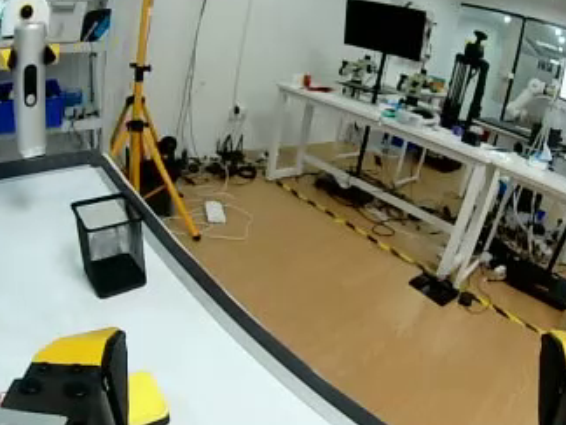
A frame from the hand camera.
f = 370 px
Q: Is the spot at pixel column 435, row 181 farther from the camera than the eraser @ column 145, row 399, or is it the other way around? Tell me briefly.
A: Probably the spot at pixel column 435, row 181.
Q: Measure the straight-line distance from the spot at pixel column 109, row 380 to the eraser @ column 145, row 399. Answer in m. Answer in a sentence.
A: It's about 0.24 m.
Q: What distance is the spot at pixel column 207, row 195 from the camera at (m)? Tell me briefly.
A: About 2.45 m.
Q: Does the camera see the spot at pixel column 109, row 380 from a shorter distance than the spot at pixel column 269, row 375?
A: Yes
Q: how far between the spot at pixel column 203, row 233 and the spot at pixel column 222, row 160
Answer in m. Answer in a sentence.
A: It's about 1.04 m.
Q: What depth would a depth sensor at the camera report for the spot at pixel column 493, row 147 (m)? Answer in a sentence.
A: Its depth is about 1.77 m.
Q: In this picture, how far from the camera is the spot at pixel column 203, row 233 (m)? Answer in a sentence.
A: The spot at pixel column 203, row 233 sits about 2.03 m away.
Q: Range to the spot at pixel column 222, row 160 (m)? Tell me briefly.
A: Roughly 2.92 m from the viewpoint.
